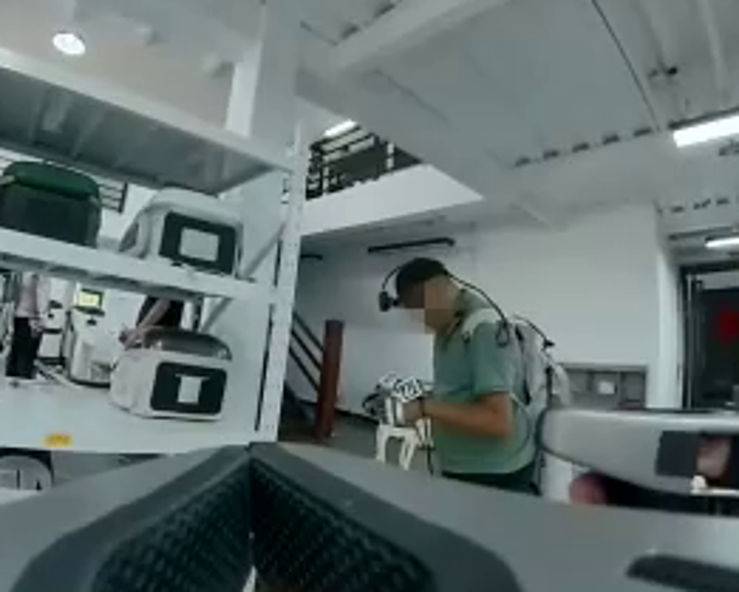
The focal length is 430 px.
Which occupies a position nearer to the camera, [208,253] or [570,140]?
[208,253]

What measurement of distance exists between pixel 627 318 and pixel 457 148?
2256mm

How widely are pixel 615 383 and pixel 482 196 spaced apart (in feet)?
6.624

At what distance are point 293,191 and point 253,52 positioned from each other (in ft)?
3.180

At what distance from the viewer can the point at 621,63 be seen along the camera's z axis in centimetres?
213.5

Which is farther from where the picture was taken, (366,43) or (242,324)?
(366,43)

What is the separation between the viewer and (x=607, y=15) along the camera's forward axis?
5.846 feet

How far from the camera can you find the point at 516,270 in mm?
4472

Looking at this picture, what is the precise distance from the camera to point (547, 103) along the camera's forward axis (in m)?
2.606

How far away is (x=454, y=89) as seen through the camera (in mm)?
2481

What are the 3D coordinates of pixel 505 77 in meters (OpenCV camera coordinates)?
(0.850, -1.229, 2.358)

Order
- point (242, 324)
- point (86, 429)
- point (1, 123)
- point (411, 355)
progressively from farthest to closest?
1. point (411, 355)
2. point (242, 324)
3. point (1, 123)
4. point (86, 429)

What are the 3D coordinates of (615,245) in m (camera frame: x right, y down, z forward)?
(2.302, -0.405, 3.948)

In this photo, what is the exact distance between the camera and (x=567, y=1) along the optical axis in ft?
5.637

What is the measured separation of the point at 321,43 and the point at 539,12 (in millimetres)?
1101

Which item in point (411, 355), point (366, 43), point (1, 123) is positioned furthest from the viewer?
point (411, 355)

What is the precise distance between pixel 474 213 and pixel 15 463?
4.055 meters

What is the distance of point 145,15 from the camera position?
141.3 cm

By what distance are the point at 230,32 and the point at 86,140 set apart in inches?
36.81

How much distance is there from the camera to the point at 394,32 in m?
1.775

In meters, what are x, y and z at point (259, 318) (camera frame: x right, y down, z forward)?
(-0.423, 0.096, 1.640)

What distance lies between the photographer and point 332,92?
2.139 metres
